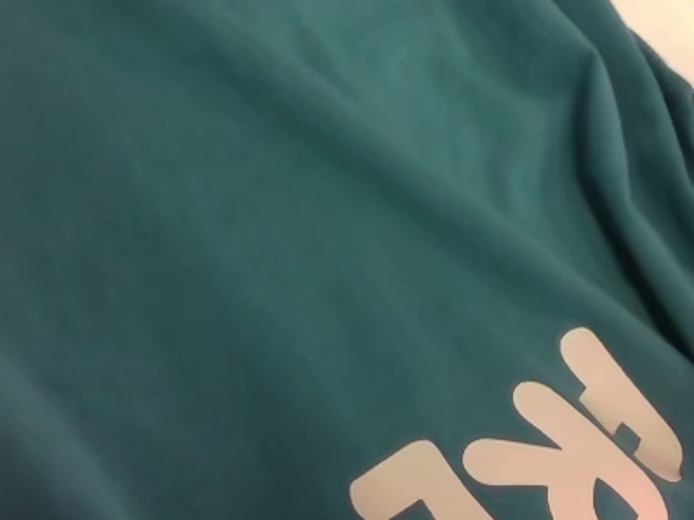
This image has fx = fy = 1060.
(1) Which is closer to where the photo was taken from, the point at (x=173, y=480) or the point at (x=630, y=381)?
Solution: the point at (x=173, y=480)
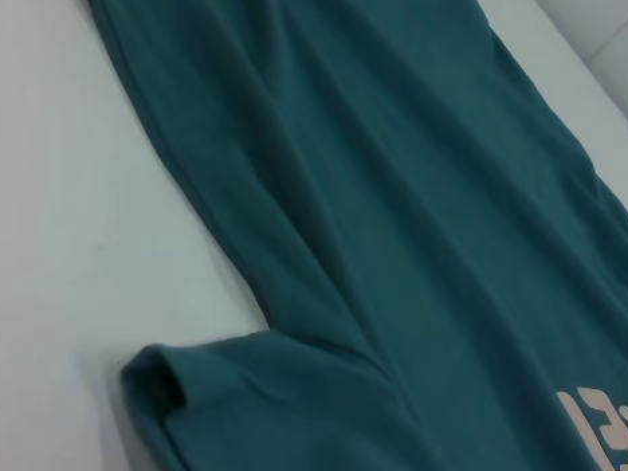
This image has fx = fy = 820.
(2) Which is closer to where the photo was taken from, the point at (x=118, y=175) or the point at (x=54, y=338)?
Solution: the point at (x=54, y=338)
